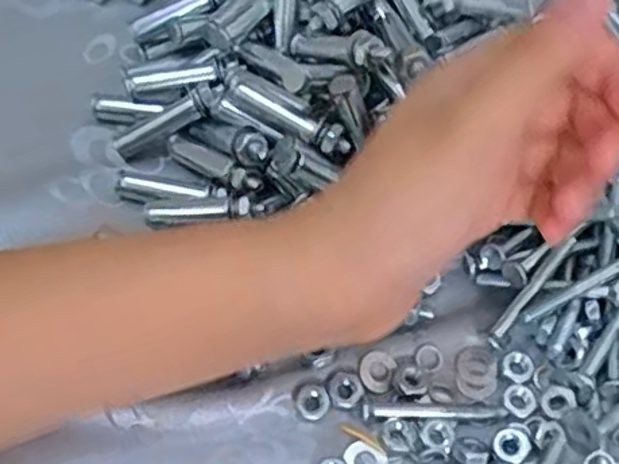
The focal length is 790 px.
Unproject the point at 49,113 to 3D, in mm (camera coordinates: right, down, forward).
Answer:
(-124, -55, 380)

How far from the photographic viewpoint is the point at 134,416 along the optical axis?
295 mm

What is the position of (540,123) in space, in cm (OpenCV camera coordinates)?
(7.5, -3.4, 26.2)

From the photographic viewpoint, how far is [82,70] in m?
0.398

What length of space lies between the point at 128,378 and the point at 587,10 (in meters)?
0.178

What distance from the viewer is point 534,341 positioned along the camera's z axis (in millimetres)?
320

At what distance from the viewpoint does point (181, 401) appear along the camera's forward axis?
11.80 inches

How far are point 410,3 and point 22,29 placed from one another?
19.6cm

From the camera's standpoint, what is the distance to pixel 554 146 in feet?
0.878

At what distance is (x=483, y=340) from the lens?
0.320m

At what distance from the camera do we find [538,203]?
0.280 meters

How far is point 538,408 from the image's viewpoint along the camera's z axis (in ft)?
0.990

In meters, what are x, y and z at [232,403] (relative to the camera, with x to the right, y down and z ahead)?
(-0.030, 0.067, 0.300)

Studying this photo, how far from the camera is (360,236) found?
22.0 centimetres
